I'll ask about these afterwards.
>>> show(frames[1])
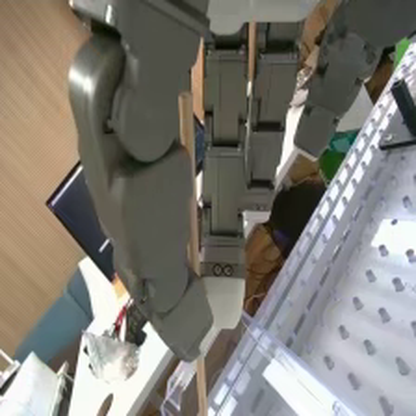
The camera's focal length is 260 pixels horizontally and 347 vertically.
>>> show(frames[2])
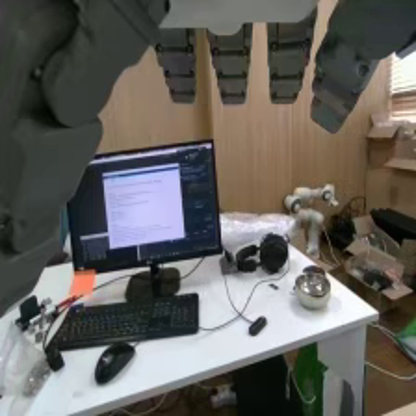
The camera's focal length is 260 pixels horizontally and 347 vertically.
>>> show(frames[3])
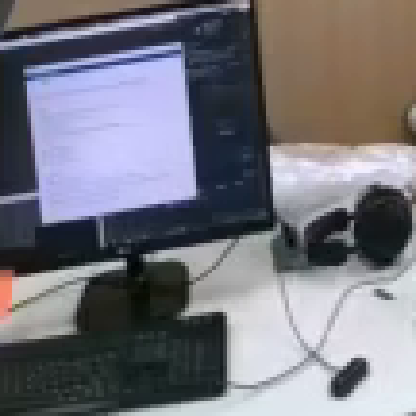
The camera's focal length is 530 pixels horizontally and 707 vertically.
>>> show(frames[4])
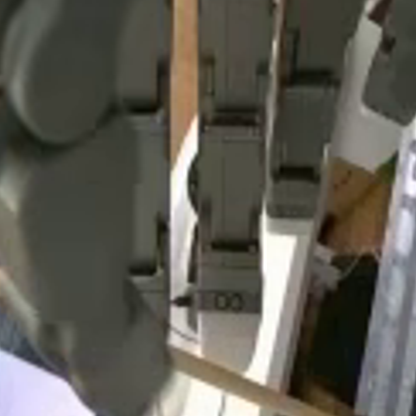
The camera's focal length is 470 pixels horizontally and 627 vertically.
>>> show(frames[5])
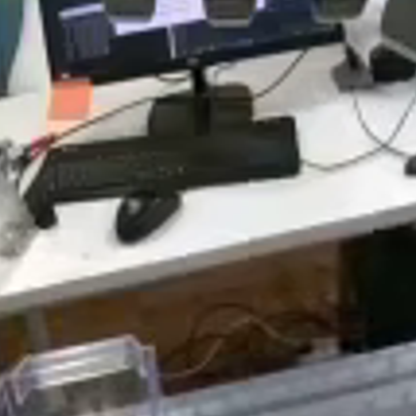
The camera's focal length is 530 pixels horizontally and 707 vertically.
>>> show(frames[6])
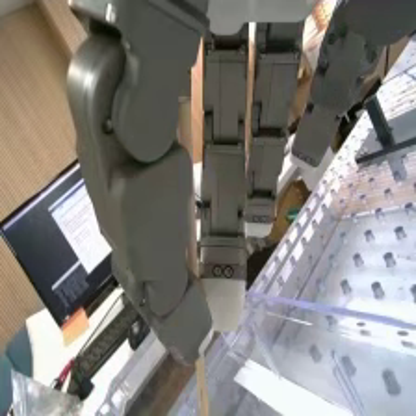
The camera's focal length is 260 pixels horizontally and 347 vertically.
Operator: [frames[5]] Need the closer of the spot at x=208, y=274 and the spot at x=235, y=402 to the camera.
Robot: The spot at x=235, y=402
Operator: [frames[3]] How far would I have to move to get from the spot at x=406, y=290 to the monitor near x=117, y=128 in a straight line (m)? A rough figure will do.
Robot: 0.54 meters
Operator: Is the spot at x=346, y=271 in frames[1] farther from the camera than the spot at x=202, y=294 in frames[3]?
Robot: No
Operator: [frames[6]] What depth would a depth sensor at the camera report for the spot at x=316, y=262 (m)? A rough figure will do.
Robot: 0.25 meters
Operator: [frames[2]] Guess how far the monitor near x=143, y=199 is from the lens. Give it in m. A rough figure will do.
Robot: 0.92 meters
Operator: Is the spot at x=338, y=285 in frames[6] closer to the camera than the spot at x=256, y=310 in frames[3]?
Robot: Yes
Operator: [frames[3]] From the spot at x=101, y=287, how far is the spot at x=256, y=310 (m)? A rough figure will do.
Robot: 0.31 meters
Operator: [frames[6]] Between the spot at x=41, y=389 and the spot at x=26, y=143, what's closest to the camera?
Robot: The spot at x=41, y=389
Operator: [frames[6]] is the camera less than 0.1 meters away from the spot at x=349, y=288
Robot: No
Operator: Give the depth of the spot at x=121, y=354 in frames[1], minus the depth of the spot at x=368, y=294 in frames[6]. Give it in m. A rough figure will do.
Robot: 0.44 meters
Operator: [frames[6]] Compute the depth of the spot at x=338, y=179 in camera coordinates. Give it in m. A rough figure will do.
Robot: 0.34 meters
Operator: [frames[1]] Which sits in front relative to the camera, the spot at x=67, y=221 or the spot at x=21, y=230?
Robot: The spot at x=67, y=221
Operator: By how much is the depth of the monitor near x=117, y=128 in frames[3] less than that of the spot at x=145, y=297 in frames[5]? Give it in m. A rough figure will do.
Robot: 0.99 meters
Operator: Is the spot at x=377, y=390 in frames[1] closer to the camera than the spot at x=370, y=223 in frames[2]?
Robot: Yes
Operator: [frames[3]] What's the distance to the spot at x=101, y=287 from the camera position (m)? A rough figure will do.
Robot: 1.03 meters
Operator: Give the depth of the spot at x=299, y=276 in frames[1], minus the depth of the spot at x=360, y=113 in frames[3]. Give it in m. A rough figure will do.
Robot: -2.29 meters
